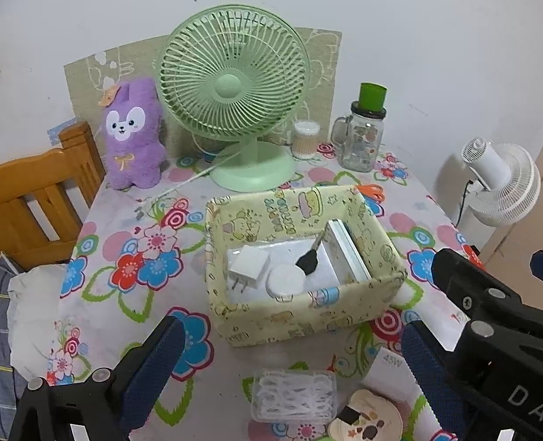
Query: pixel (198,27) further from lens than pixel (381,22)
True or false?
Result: false
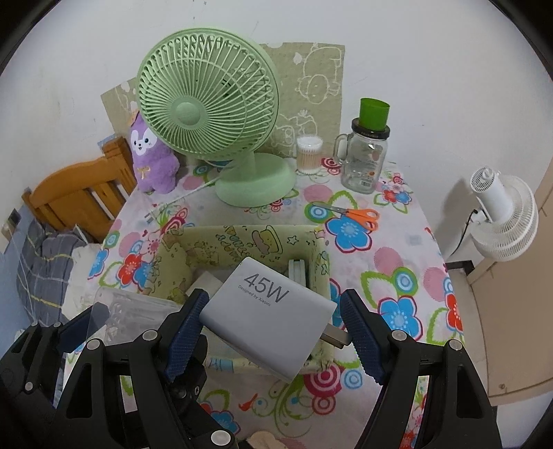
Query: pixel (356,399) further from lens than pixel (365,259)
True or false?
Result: false
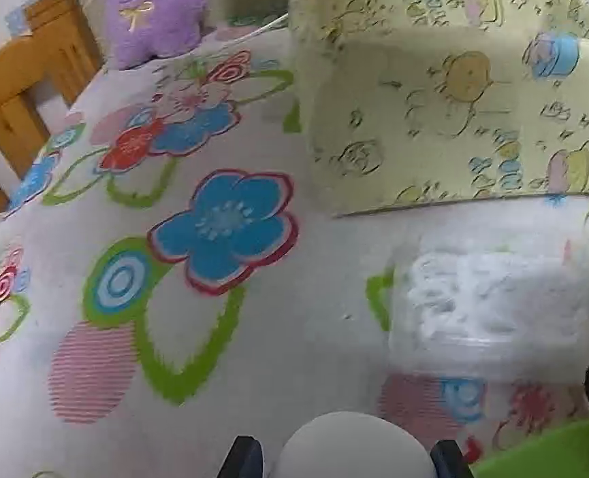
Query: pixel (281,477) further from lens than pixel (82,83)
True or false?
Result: false
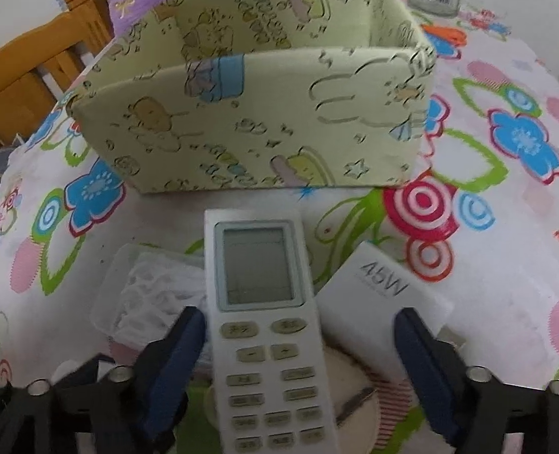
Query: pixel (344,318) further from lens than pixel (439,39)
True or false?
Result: false
